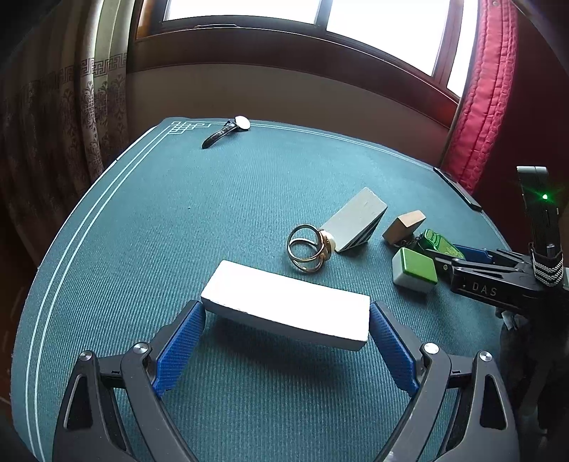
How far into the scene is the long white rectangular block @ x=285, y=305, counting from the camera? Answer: Looks like 10.8 cm.
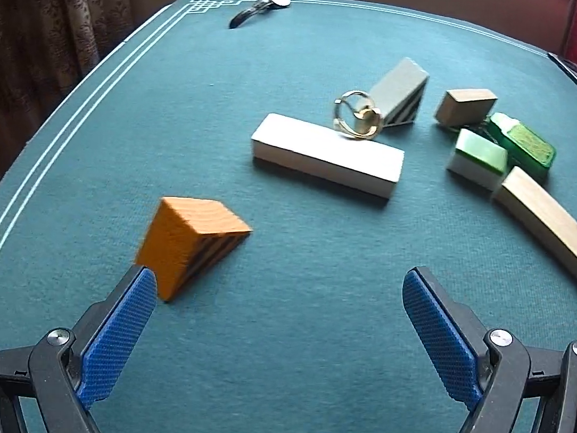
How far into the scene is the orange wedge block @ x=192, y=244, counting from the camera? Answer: Looks like 13.6 cm.
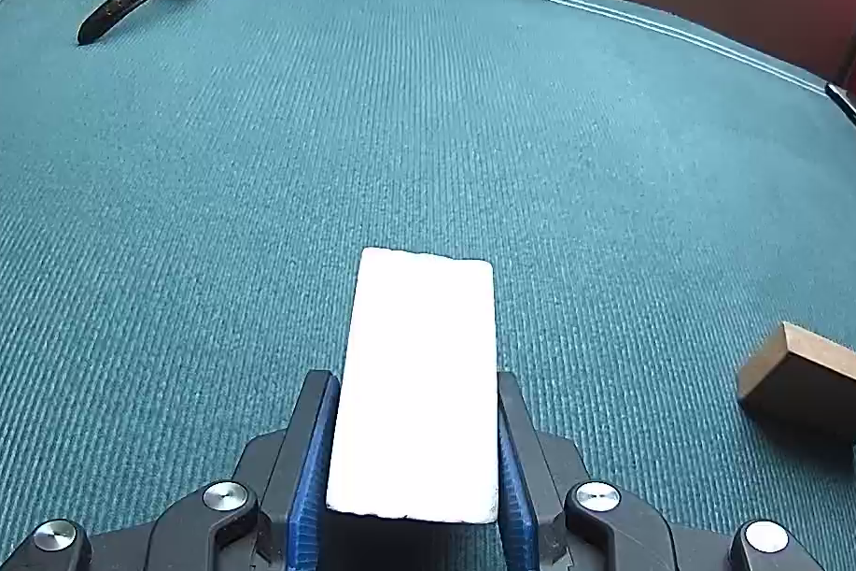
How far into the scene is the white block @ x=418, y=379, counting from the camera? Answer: Looks like 10.5 cm.
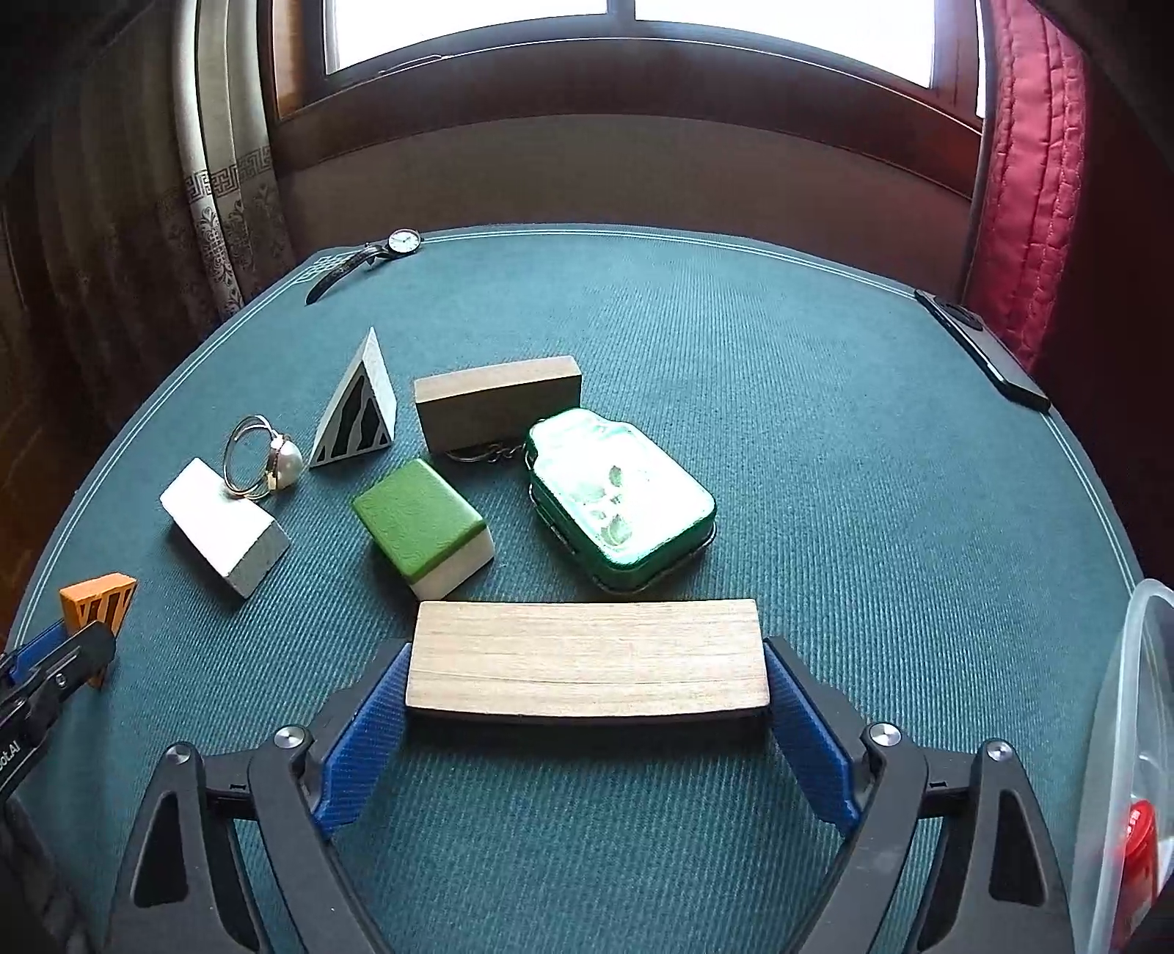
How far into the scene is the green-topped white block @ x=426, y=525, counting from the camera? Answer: Looks like 12.5 cm.
